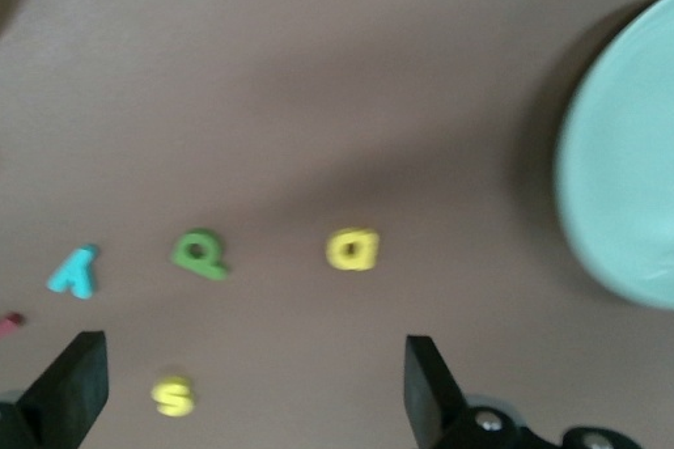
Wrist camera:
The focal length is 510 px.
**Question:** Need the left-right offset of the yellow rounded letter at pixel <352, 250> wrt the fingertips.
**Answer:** The horizontal offset in the image from the tool tip to the yellow rounded letter at pixel <352, 250> is 4.8 centimetres right.

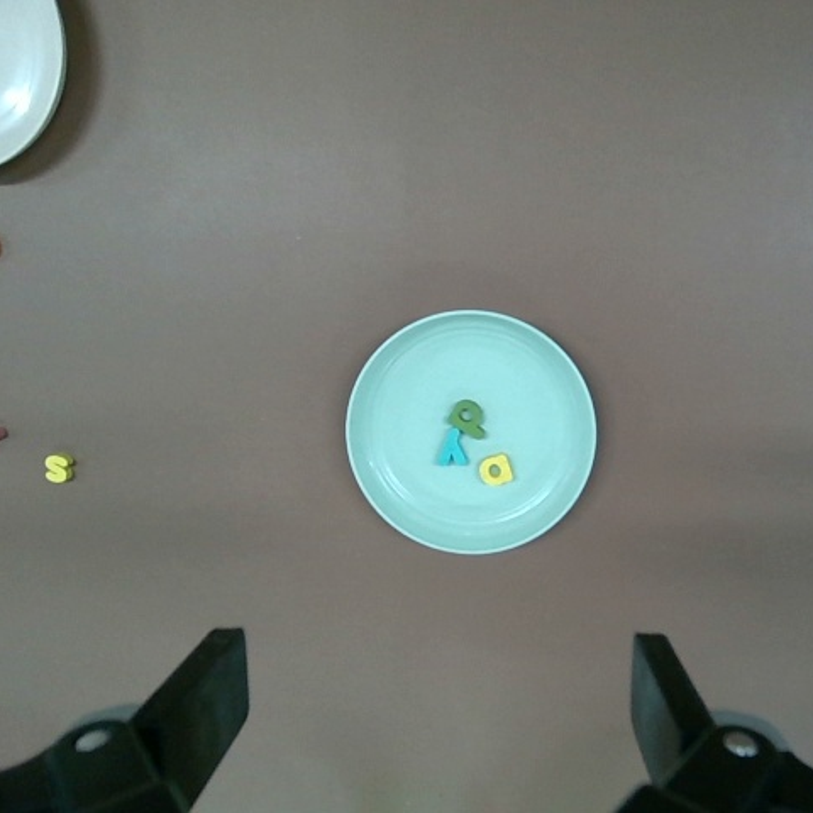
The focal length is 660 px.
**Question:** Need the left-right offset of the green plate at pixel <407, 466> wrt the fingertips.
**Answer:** The horizontal offset in the image from the tool tip to the green plate at pixel <407, 466> is 5.3 centimetres left.

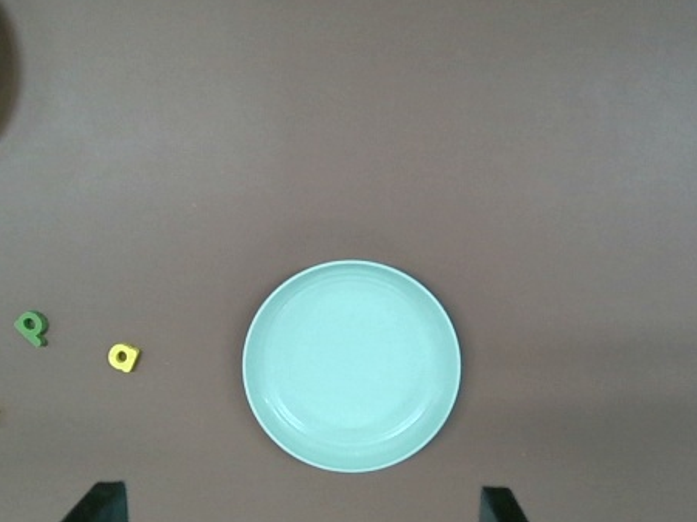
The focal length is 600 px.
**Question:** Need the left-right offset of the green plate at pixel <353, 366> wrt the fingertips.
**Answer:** The horizontal offset in the image from the tool tip to the green plate at pixel <353, 366> is 1.9 centimetres right.

